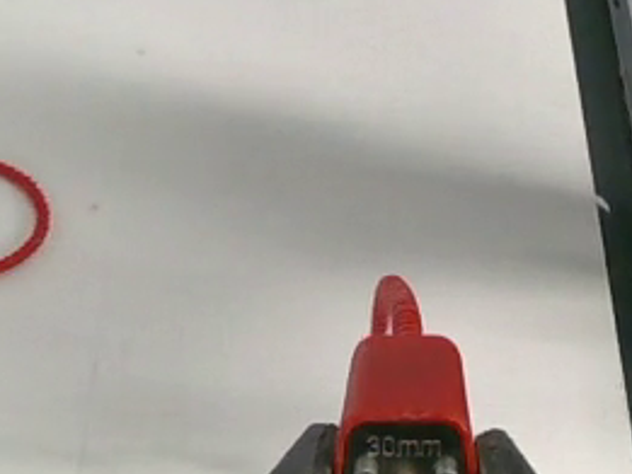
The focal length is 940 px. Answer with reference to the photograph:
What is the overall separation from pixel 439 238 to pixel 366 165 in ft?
0.169

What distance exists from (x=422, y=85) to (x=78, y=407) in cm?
24.9

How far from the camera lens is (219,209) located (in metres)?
0.435

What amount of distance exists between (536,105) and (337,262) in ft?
0.538

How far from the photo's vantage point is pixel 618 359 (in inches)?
17.18

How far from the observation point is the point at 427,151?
0.483m

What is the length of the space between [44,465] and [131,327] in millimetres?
66

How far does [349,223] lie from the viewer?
0.446 m

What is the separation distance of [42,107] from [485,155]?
21.5 centimetres

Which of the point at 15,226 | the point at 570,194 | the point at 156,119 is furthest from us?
the point at 570,194

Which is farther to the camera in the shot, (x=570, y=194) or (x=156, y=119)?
(x=570, y=194)

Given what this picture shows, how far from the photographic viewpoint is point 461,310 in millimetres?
433

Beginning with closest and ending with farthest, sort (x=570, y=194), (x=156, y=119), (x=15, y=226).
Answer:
(x=15, y=226) < (x=156, y=119) < (x=570, y=194)

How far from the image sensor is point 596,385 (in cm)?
42.5

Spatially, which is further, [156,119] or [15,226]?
[156,119]

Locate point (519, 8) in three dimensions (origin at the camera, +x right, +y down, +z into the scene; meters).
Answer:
(0.121, -0.134, 0.559)

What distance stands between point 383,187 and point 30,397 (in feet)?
0.625

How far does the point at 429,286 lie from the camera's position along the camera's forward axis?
17.20 inches

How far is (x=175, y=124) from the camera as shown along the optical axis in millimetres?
457

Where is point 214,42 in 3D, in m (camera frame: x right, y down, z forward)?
(-0.049, -0.096, 0.490)

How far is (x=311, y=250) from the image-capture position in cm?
43.4

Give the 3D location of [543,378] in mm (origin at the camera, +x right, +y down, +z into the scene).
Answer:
(105, 65, 422)
